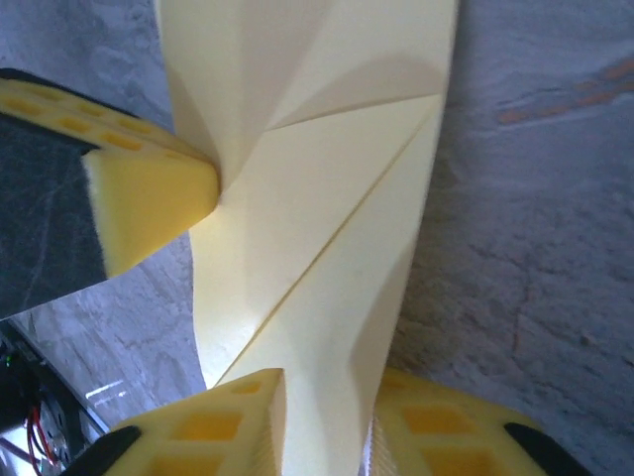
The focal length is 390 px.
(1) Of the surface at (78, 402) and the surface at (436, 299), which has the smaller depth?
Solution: surface at (436, 299)
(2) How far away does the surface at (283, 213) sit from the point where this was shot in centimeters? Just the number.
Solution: 10.8
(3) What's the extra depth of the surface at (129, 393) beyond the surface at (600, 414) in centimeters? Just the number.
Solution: 14.5
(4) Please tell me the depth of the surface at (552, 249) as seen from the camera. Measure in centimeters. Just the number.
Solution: 6.8
